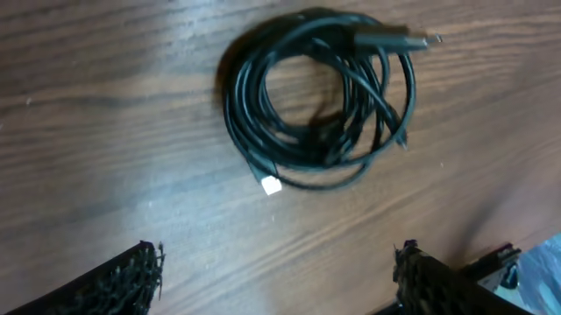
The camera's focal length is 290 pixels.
quick check: the long plug @ (394,39) or the spot at pixel (223,206) closer to cam?
The long plug @ (394,39)
How much depth separates the spot at pixel (270,44) from the spot at pixel (280,70)?
Approx. 0.027 m
Measured from the camera, is the spot at pixel (410,283) farther than the spot at pixel (304,115)? (Y/N)
N
Range to the spot at pixel (295,144)?
Approx. 0.205 m
Would you say the spot at pixel (401,123) sits under 0.37 m away from the camera? (Y/N)
Y
How far apart, point to point, are the long plug @ (394,39) and the spot at pixel (401,123)?
Approx. 0.055 m
Could you tell me how far apart the spot at pixel (280,70) and the spot at pixel (223,206) really are?
Approx. 0.110 m
